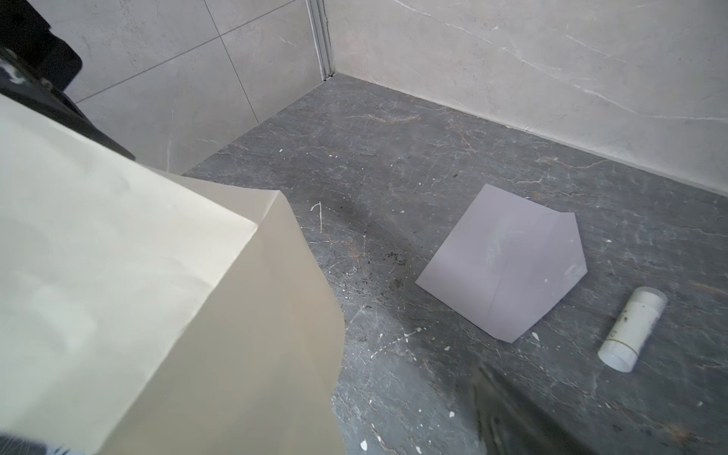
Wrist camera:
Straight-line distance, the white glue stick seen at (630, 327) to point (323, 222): 40.2 centimeters.
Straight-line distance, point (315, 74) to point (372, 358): 81.6 centimeters.
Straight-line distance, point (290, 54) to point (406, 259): 68.5 centimeters.
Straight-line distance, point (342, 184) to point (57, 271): 44.1 centimeters.
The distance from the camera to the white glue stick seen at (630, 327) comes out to 26.9 centimeters.
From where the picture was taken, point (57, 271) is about 7.5 centimeters away.
